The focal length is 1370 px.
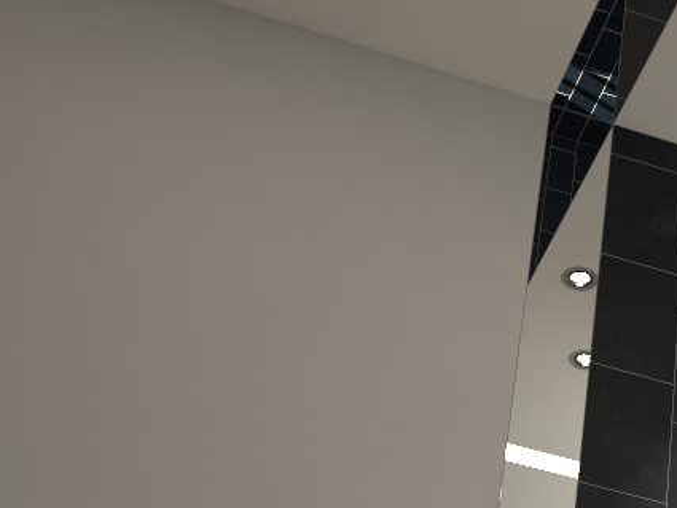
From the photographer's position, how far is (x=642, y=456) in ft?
17.3

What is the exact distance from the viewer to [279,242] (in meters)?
5.52

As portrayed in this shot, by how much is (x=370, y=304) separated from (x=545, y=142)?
1240 millimetres

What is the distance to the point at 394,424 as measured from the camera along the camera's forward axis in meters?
5.13

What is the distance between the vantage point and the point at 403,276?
18.2 ft

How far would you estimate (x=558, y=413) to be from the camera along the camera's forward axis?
5304 millimetres

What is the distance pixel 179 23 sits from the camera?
6075mm

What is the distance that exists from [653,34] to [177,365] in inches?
94.8

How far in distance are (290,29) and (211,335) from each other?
159 centimetres

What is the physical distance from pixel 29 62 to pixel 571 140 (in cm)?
225

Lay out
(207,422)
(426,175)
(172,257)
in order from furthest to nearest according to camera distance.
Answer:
1. (426,175)
2. (172,257)
3. (207,422)

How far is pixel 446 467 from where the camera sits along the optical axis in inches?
199

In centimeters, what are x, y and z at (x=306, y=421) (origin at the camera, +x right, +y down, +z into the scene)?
(-12, 61, 507)

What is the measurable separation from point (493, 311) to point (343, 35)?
1.43 metres

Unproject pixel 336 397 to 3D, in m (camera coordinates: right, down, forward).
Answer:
(-0.01, 0.53, 5.15)

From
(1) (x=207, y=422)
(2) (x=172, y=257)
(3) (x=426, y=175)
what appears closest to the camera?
(1) (x=207, y=422)

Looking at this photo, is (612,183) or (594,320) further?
(612,183)

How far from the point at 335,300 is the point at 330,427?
0.57 m

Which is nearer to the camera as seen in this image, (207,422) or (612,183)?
(207,422)

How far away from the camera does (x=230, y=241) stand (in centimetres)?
548

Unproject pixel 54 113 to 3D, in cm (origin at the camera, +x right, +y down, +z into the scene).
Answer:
(-108, -51, 567)

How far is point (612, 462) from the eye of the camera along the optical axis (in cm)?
522

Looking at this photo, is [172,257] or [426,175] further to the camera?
[426,175]
